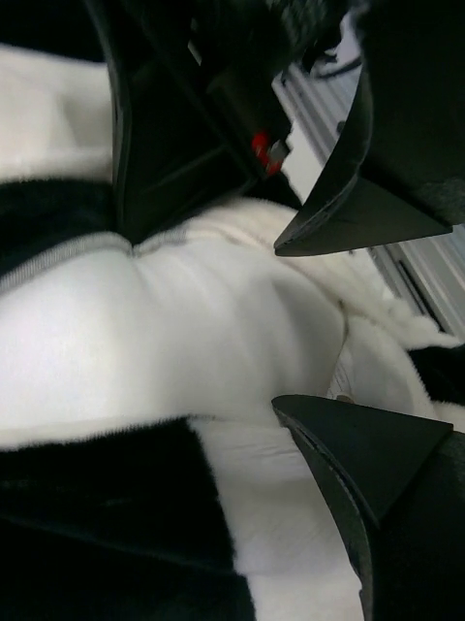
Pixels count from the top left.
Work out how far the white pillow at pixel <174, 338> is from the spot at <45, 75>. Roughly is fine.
~16 cm.
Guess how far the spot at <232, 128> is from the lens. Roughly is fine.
~15 cm.
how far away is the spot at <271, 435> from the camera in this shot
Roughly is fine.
~14 cm.
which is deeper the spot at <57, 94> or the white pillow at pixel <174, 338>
The spot at <57, 94>.
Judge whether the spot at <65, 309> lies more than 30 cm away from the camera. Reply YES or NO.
NO.
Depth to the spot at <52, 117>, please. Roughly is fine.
~18 cm.
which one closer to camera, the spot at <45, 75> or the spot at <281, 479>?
The spot at <281, 479>.
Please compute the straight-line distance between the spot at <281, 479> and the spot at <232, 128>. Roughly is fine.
~14 cm.
